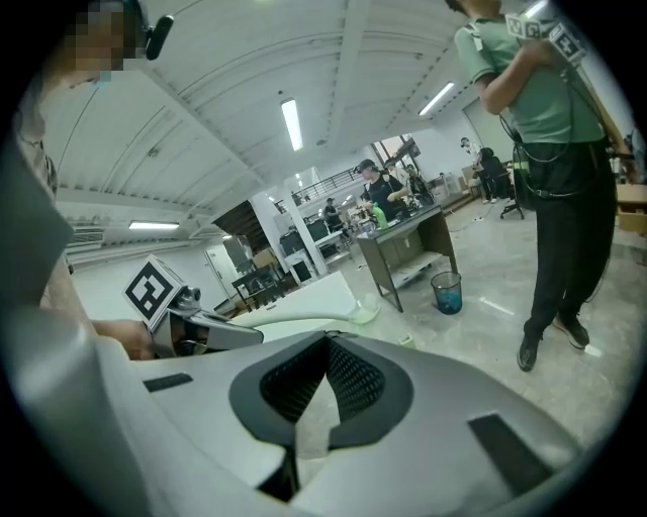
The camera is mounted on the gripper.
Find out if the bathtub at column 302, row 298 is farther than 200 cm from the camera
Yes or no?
no

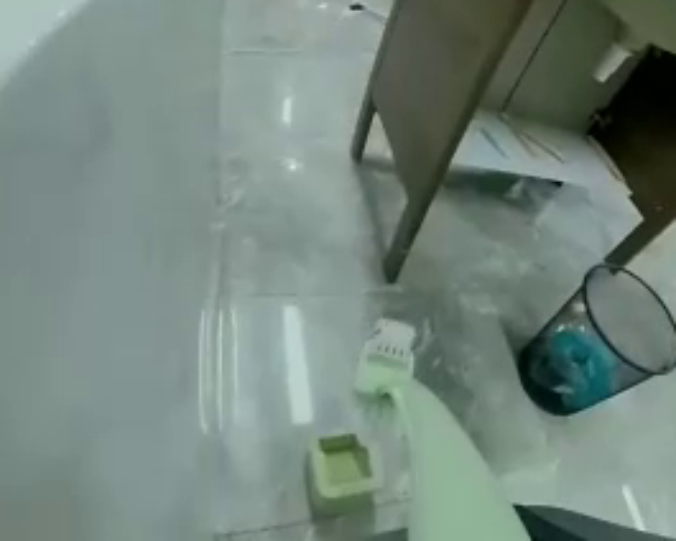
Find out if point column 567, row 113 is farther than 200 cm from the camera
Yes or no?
no

